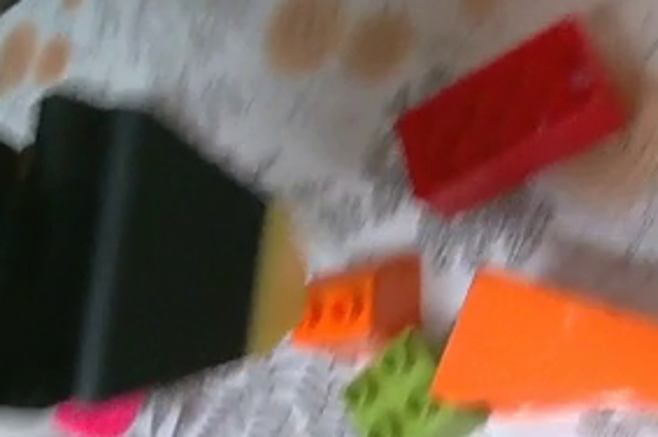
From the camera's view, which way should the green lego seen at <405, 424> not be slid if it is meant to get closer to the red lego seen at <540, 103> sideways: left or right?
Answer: left
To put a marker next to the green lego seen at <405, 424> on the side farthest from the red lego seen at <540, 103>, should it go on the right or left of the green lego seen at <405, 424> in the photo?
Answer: left
